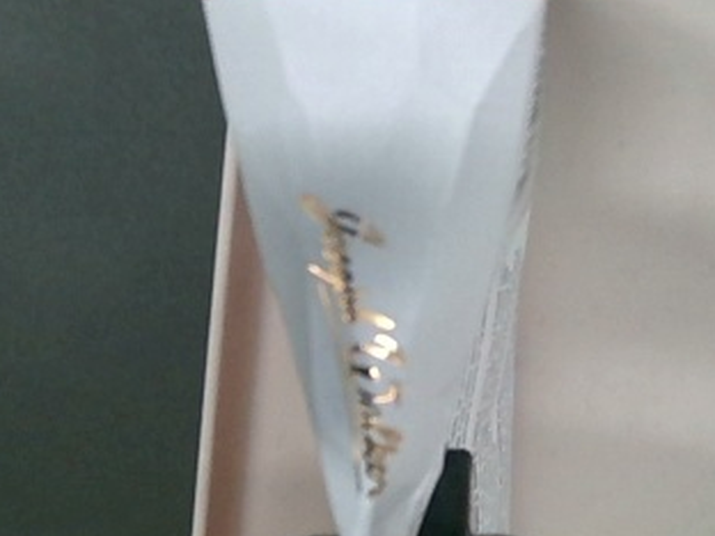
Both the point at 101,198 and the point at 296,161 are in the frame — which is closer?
the point at 296,161

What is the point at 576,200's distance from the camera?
0.20 m

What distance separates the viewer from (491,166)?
9.2 cm

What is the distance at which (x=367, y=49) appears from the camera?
0.294ft

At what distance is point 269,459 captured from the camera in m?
0.22

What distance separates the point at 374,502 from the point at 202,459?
0.426 ft

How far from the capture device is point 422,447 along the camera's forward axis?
9.9 centimetres

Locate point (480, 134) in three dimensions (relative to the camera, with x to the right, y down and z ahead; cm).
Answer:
(1.3, -1.4, 9.1)

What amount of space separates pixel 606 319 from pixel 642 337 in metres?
0.01

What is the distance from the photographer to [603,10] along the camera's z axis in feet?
0.63

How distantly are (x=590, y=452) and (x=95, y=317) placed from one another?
12.2 centimetres

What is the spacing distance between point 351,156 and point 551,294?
0.414 ft

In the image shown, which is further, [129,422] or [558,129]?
[129,422]

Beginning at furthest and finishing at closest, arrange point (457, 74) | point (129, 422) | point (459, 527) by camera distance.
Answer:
point (129, 422) → point (459, 527) → point (457, 74)

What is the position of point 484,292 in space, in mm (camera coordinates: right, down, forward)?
(14, 3, 97)

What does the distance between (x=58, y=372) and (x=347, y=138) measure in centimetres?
15.4

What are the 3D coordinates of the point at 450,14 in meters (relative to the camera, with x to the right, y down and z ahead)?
(0.009, -0.026, 0.088)

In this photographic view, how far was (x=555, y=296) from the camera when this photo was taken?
0.21 metres

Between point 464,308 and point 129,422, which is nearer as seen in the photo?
point 464,308

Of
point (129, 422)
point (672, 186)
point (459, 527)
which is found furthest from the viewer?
point (129, 422)

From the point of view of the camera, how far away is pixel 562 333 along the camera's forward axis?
20.9 centimetres

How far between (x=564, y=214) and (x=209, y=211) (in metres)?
0.08

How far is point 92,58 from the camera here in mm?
207
